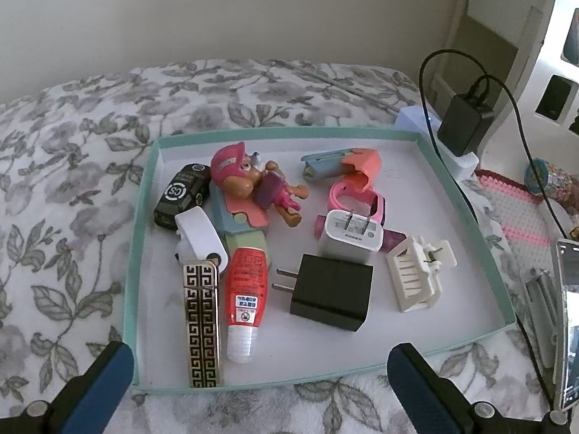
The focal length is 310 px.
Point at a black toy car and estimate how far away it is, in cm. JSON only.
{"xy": [187, 192], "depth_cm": 24.2}
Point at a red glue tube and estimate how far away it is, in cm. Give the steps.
Position in the image: (247, 277)
Endpoints: (241, 362), (249, 247)
Apparent size = sqrt((249 - 241)**2 + (362 - 247)**2) = 115 px
Real size ~ 7.6 cm
Distance from the camera = focal length * real size / apparent size = 310 * 7.6 / 115 = 20.5 cm
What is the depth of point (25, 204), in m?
0.279
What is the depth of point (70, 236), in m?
0.256
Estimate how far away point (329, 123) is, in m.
0.333
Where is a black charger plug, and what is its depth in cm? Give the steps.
Position in the image: (331, 291)
Endpoints: (315, 320), (327, 258)
Apparent size = sqrt((327 - 315)**2 + (320 - 258)**2) = 63 px
Real size ~ 4.3 cm
Distance from the camera = focal length * real size / apparent size = 310 * 4.3 / 63 = 21.2 cm
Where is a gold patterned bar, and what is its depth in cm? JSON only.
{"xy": [201, 275], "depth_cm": 17.8}
